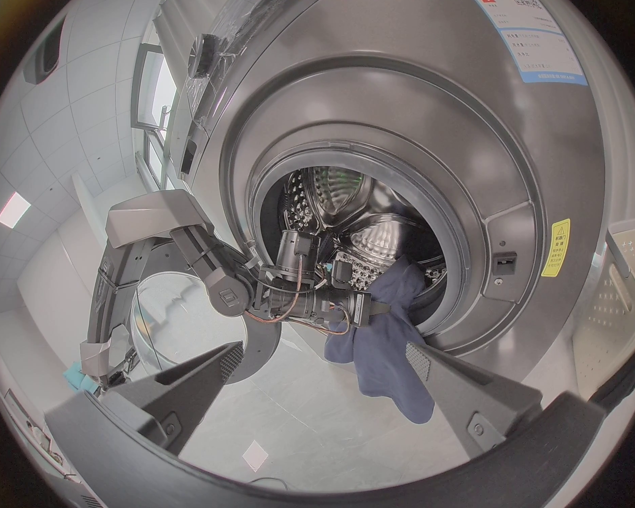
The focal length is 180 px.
Measure the spot at column 449, row 188 to the spot at column 314, row 396, straight line. Report lengths in centimetres.
Answer:
69.4 cm
In this picture, how far from the camera is the spot at column 407, row 138? Report lengths in centimetres.
Answer:
10.6 cm
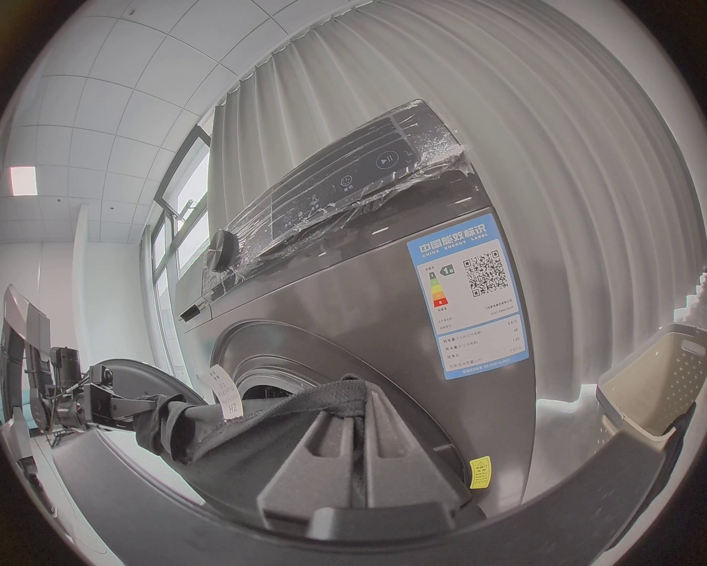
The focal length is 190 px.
Measure the spot at column 289, row 147 to the spot at column 251, row 129, straight line. Report lengths in centimetres.
Answer:
51.0 cm
In this picture, how far from the camera is the spot at column 251, row 129? Report lengths in centimetres.
Answer:
97.0 cm
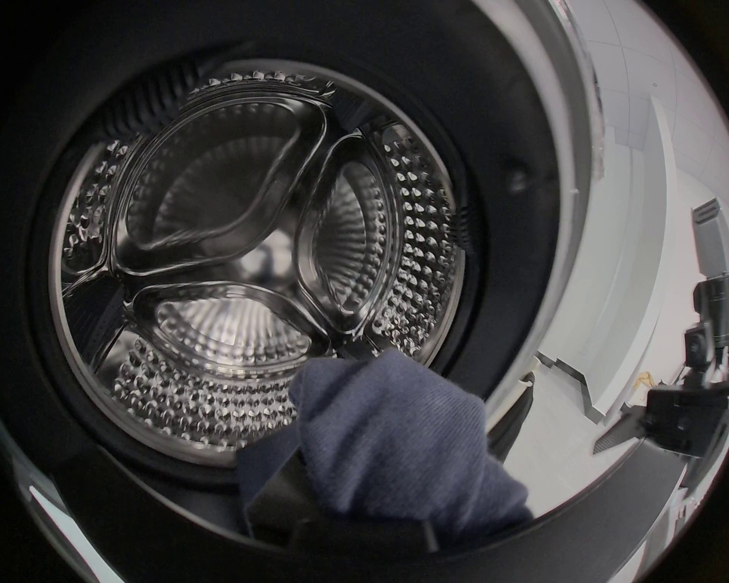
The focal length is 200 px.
Measure the spot at column 251, row 198 to the spot at column 203, row 268, straight line. Report lengths in centimetres.
Answer:
12.7 cm
In this picture, how far from the camera is the spot at column 229, row 220? Report lengths in centimetres.
Answer:
23.3 cm
